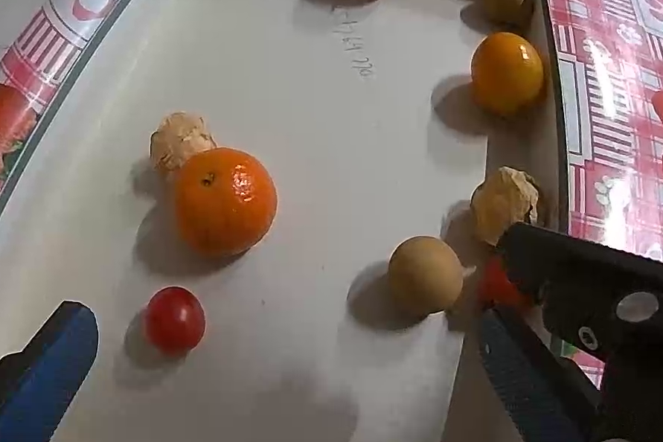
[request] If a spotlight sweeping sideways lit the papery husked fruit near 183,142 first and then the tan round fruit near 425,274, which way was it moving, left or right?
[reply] Right.
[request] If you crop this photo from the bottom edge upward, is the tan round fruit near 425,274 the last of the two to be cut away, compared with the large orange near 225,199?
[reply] No.
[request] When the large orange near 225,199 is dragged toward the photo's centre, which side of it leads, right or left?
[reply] Right.
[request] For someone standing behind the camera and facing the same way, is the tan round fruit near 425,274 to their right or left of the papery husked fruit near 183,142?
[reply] Right.
